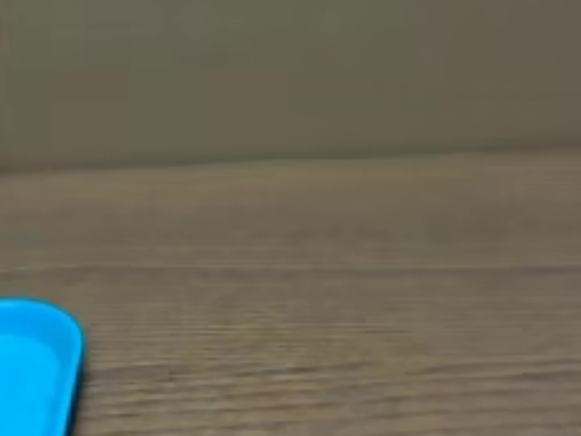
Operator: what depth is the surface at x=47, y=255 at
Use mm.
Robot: Maybe 493 millimeters.
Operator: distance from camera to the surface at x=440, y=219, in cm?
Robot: It's about 53.3 centimeters away.
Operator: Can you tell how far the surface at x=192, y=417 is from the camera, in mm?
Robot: About 365 millimeters from the camera.
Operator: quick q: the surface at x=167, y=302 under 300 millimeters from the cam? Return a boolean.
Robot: False
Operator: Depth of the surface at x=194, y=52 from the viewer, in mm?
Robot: 575 millimeters or so.
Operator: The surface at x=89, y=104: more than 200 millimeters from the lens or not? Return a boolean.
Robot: True
